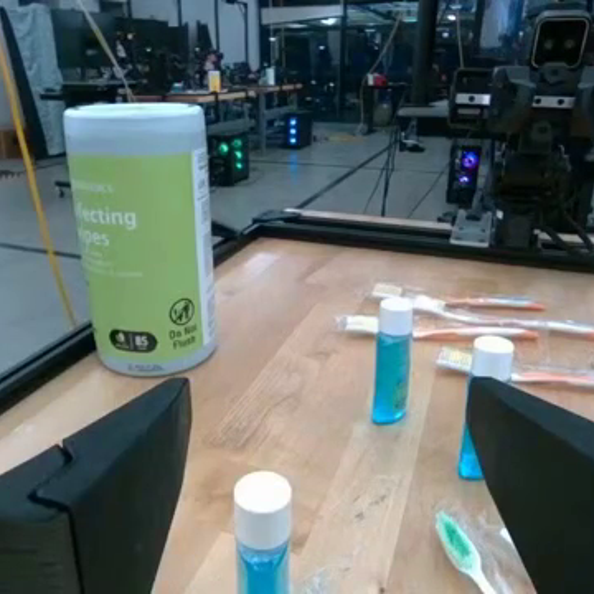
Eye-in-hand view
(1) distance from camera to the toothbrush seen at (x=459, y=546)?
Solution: It's about 28 centimetres away.
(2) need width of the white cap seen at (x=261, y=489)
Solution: Somewhere near 2 centimetres.
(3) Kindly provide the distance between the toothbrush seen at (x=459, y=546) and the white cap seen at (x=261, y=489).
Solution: That's roughly 14 centimetres.
